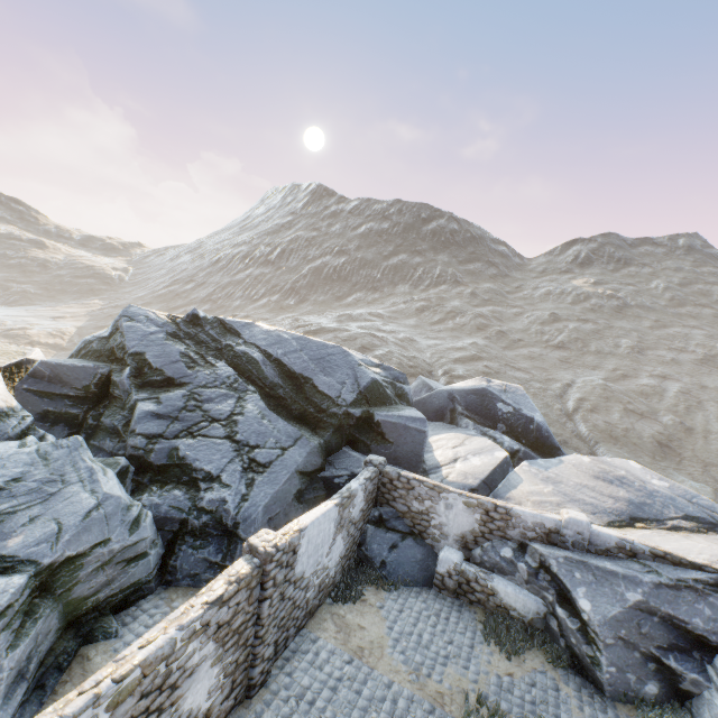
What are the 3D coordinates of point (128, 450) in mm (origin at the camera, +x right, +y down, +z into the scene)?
(-7440, 2951, 11586)

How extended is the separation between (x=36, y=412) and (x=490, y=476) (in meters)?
18.1

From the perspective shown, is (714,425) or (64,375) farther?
(714,425)

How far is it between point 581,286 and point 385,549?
82807 millimetres

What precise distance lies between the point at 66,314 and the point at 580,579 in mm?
97224

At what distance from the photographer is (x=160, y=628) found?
18.0 feet

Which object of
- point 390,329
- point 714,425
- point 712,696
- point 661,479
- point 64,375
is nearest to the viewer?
point 712,696

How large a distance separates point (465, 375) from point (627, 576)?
97.0 ft

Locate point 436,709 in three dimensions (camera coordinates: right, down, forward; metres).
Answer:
(1.69, 7.58, 7.76)

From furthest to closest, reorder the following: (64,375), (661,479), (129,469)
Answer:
(661,479) > (64,375) > (129,469)

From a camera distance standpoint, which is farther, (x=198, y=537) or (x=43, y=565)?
(x=198, y=537)

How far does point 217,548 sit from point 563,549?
10171mm

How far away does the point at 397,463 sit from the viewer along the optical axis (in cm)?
1505

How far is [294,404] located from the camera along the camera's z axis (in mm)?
15203

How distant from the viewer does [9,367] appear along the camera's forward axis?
14.1 metres

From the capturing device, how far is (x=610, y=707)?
330 inches

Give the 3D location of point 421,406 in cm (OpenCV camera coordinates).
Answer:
(378, 289, 2180)

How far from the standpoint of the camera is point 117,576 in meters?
8.66

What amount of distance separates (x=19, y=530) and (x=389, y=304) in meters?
67.6

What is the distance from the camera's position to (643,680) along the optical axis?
8680 mm

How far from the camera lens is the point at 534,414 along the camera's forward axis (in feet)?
64.1

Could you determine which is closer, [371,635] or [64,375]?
[371,635]

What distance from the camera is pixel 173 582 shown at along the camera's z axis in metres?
9.99
